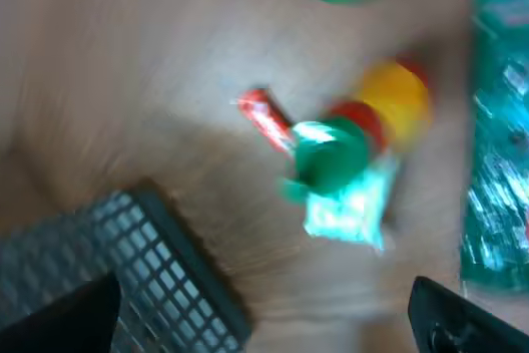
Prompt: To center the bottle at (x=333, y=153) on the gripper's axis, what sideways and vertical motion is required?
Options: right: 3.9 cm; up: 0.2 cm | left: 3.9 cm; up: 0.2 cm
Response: right: 3.9 cm; up: 0.2 cm

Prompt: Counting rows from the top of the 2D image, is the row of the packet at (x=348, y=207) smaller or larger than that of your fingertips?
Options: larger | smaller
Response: smaller

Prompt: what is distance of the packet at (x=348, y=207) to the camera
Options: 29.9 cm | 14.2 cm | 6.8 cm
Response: 29.9 cm

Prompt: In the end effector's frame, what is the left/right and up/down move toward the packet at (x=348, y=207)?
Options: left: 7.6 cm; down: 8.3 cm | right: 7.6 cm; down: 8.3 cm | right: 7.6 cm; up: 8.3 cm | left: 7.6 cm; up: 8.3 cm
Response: right: 7.6 cm; down: 8.3 cm

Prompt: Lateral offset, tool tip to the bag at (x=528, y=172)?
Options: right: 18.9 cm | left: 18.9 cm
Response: right: 18.9 cm

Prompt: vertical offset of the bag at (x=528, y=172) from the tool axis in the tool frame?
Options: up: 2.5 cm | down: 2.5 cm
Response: down: 2.5 cm

